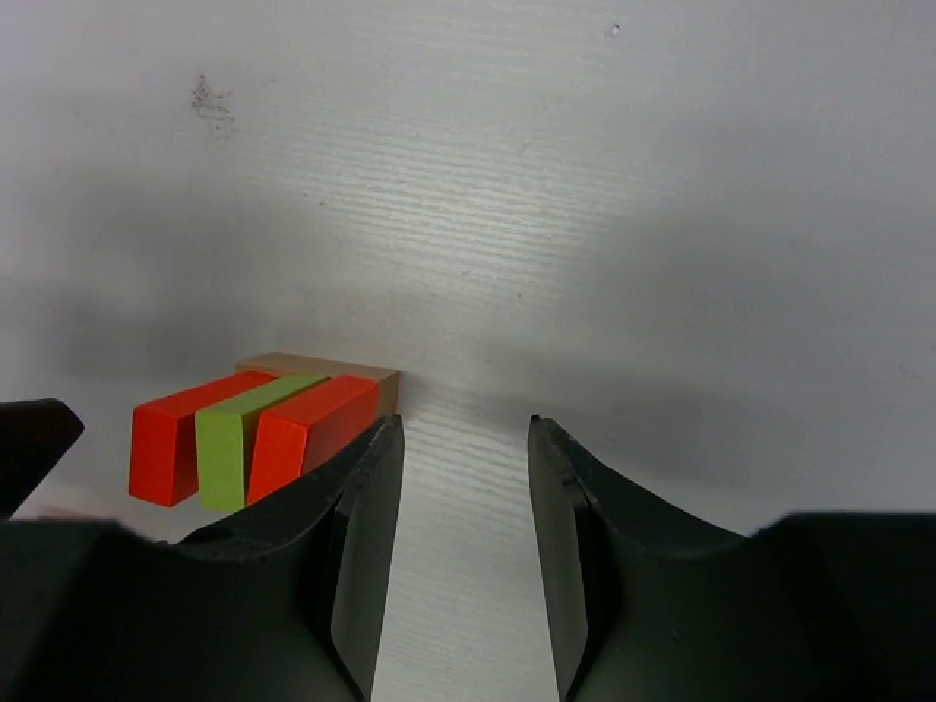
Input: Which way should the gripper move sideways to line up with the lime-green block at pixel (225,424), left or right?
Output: left
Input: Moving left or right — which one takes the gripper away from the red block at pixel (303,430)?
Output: right
